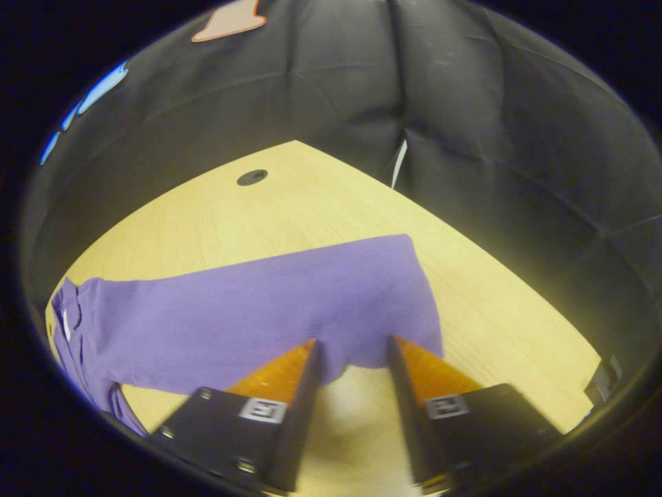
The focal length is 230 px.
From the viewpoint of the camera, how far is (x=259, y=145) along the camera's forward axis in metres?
0.484

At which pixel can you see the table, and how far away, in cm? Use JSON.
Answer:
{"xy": [325, 207], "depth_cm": 22.9}

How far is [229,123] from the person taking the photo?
40.7cm

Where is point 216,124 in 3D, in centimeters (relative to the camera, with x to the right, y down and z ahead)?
(-27.7, -32.5, 39.0)

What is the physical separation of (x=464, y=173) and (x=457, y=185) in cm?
3.8

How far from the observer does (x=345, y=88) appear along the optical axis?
1.348 feet

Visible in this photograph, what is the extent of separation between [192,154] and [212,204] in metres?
0.293

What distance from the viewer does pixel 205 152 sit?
0.426 meters

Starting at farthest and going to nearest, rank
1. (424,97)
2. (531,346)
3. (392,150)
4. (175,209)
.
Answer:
(392,150), (424,97), (175,209), (531,346)

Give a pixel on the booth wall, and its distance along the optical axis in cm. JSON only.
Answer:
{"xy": [496, 138], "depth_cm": 29.7}

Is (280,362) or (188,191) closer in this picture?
(280,362)

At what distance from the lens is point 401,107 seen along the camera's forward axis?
0.440 meters

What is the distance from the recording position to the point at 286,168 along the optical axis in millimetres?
317

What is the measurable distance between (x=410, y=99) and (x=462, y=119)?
0.145 metres

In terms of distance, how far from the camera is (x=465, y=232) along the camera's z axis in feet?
1.537

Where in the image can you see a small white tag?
(65, 324)

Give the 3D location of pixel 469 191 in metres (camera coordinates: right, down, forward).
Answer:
(0.310, -0.150, 0.415)

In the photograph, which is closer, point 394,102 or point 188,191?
point 188,191

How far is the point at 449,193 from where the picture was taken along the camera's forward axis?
46.0cm

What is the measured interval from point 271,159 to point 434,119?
0.368m

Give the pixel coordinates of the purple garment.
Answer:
[243,317]
